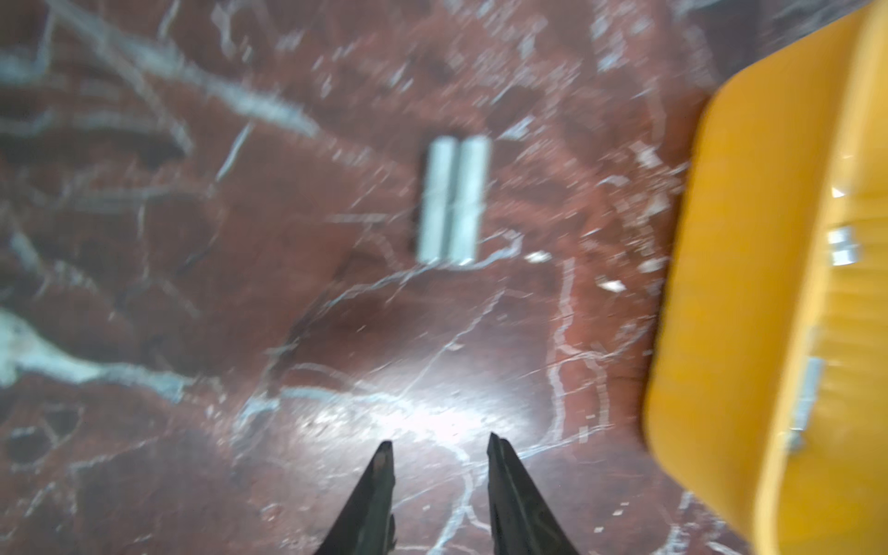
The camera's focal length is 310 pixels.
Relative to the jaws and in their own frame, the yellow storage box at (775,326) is 13.0 cm right, 1.7 cm up and 3.8 cm forward.
